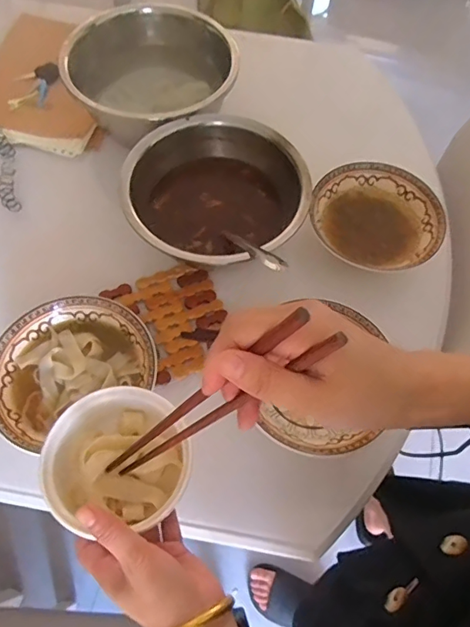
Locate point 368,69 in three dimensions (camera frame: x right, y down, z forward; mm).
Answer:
(224, -408, 779)

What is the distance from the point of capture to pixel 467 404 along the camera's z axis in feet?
0.840

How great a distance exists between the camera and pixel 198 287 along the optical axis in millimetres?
613

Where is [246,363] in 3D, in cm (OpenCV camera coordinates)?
(0.6, 2.6, 24.1)

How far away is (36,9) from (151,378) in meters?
0.811

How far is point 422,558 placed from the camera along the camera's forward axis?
383 mm

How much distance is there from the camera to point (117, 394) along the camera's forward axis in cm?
40.4

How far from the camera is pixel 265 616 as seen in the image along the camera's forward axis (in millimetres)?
1063

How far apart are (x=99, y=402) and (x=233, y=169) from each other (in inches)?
15.77

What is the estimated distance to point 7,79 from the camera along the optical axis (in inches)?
31.46

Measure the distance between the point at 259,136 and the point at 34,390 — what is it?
425mm

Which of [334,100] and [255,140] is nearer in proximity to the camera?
[255,140]

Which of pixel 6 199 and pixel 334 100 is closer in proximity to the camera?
pixel 6 199

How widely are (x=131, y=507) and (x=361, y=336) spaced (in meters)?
0.239

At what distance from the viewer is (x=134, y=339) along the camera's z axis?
54.0 centimetres

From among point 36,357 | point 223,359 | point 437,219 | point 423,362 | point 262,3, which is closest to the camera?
point 223,359

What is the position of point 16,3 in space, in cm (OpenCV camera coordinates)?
(-42.4, -60.0, 90.2)

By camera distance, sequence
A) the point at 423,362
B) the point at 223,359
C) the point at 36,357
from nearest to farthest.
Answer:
the point at 223,359
the point at 423,362
the point at 36,357

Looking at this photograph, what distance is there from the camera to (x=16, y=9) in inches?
35.33

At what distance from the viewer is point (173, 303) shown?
60.4 cm

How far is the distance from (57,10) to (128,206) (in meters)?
0.590

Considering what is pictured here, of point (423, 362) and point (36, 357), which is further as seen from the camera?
point (36, 357)

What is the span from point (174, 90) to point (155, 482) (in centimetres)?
61.6
